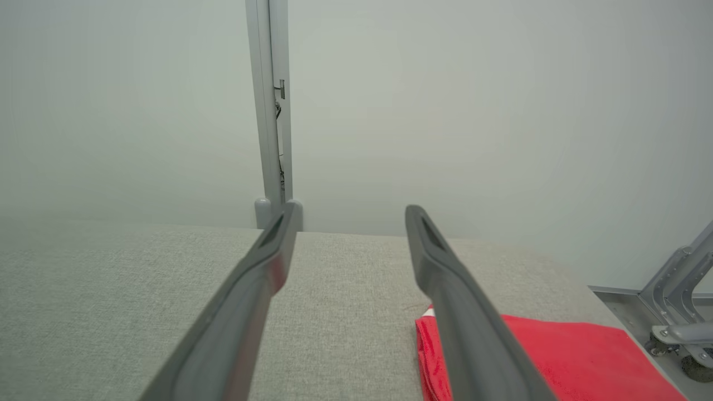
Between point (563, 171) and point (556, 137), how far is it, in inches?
3.5
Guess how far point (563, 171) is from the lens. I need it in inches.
22.9
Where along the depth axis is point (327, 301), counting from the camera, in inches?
10.2
